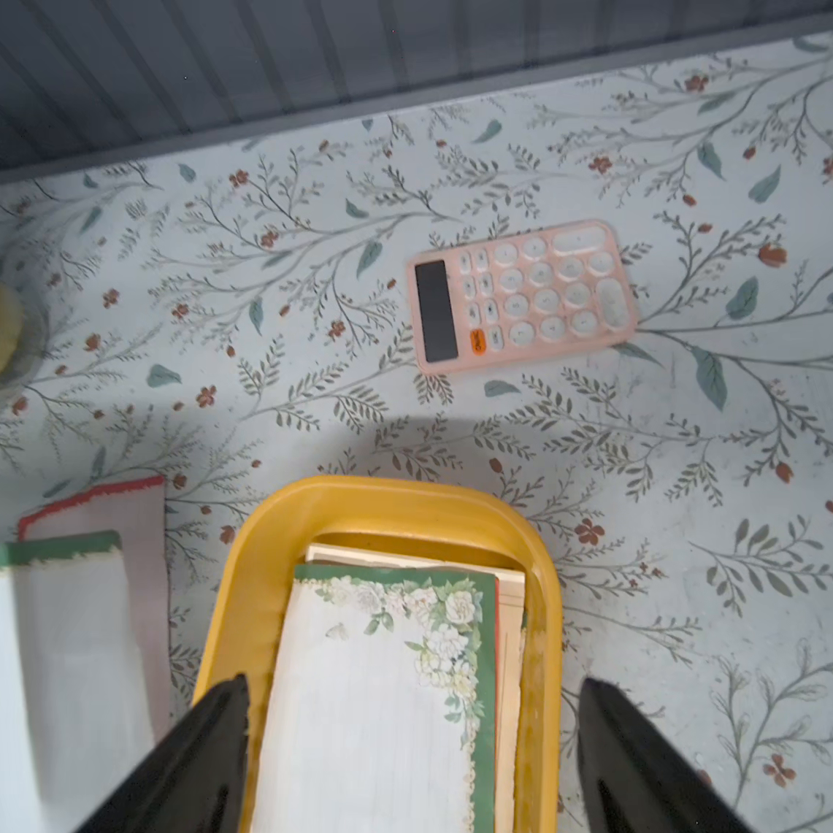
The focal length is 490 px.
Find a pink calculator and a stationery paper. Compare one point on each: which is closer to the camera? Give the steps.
Pink calculator: pixel (524, 296), depth ≈ 32.4 cm
Stationery paper: pixel (374, 789), depth ≈ 25.0 cm
Compare the depths: 25.0 < 32.4
Closer to the camera: stationery paper
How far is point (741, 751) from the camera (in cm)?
23.9
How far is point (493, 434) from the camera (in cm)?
31.6
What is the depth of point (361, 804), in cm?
24.9
